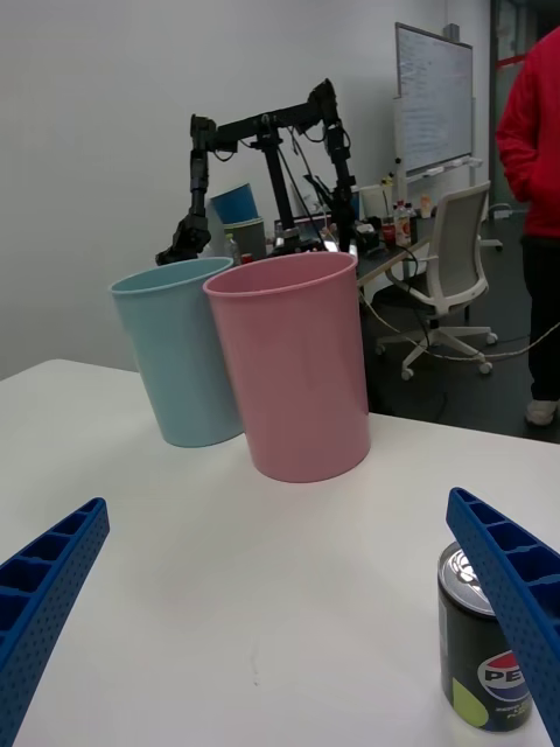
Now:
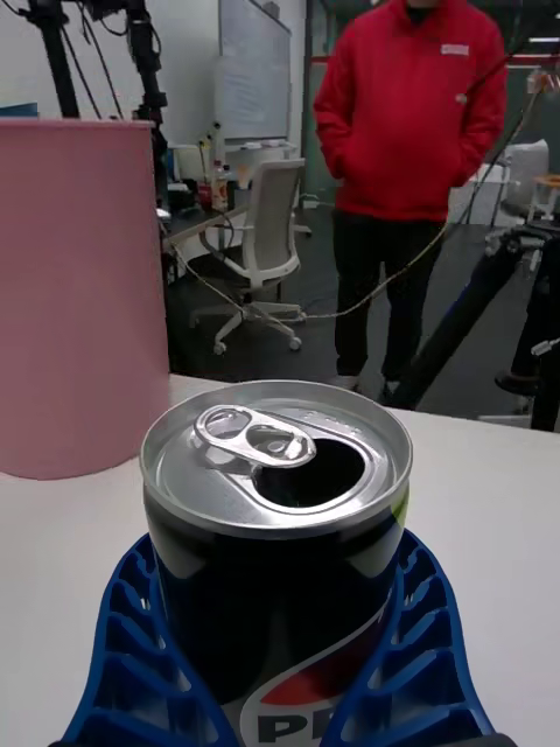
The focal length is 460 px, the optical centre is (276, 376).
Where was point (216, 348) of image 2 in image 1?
[403, 374]
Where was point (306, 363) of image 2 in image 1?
[497, 387]
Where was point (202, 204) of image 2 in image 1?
[386, 242]
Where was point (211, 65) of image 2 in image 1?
[391, 104]
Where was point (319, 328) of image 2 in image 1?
[511, 349]
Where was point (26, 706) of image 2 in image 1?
[302, 598]
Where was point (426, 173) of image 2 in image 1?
out of view
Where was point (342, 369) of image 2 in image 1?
[538, 394]
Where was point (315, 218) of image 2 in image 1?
[507, 229]
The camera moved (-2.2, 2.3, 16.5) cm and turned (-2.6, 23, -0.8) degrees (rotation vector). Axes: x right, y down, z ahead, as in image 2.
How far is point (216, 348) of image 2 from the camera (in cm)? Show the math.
Same point in image 1: (403, 374)
Lens distortion: small
Corrected for the turn = (403, 374) rotated by (2.6, -23, 0.8) degrees = (215, 354)
Parallax in y = 354 - 348 = 6 px, too small to triangulate
Depth by eye ≈ 243.1 cm
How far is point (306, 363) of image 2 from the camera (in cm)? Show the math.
Same point in image 1: (497, 387)
Lens distortion: small
Corrected for the turn = (497, 387) rotated by (2.6, -23, 0.8) degrees = (297, 367)
Parallax in x = 297 - 306 = -9 px, too small to triangulate
Depth by eye ≈ 232.2 cm
